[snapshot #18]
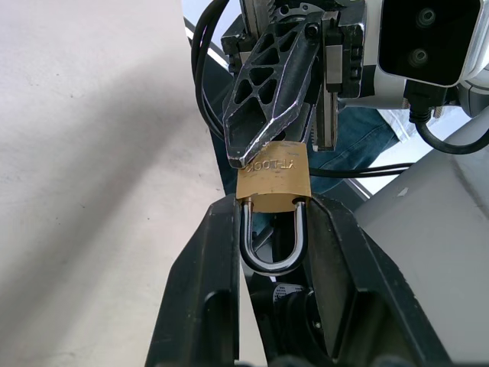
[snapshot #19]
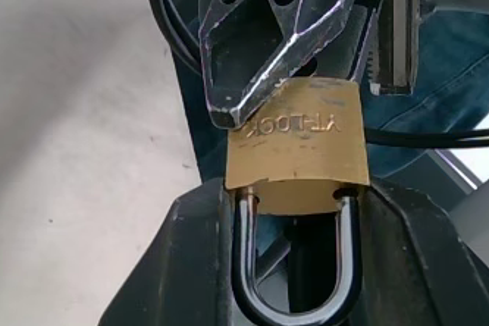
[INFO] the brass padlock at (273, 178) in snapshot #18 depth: 9.7 centimetres
